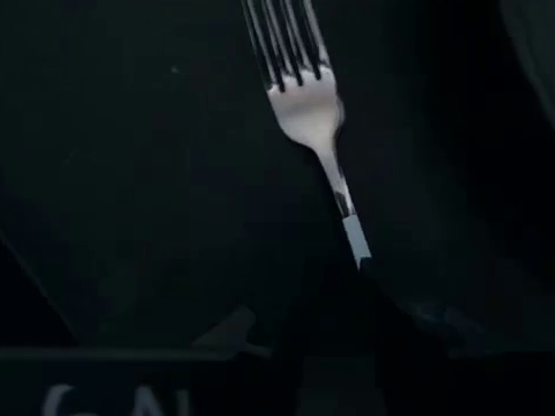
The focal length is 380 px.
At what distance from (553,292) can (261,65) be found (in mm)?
113

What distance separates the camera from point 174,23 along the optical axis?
118 millimetres

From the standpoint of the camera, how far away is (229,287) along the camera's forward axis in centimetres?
11.6

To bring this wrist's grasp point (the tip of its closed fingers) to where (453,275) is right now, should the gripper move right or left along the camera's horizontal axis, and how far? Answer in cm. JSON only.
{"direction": "right", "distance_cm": 3.6}

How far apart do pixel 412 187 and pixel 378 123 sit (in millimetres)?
22

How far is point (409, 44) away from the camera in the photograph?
11.1cm

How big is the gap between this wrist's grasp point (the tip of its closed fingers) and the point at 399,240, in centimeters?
2.2

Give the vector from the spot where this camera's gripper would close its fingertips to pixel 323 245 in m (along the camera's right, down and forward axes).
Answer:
(-0.004, -0.009, 0.005)

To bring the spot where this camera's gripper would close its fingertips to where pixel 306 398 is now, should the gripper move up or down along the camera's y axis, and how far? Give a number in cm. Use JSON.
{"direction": "down", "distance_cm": 3.8}

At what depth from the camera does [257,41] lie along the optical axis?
0.377 feet

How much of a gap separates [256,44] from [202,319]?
0.086 metres

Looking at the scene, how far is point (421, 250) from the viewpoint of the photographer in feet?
0.364

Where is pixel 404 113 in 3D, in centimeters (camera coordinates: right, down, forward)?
(3.8, -2.9, 11.1)

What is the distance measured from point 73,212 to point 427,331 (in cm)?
10.7

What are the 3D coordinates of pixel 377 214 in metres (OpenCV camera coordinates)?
(0.030, 0.002, 0.112)

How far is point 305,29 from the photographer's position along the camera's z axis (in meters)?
0.113

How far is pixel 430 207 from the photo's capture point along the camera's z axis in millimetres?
111

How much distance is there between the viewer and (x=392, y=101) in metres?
0.112

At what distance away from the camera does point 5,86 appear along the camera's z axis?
122mm

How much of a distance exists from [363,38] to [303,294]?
0.080m

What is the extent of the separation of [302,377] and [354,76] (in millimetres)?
93

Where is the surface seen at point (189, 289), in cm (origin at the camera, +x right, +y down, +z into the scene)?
(-2.7, 2.5, 11.7)
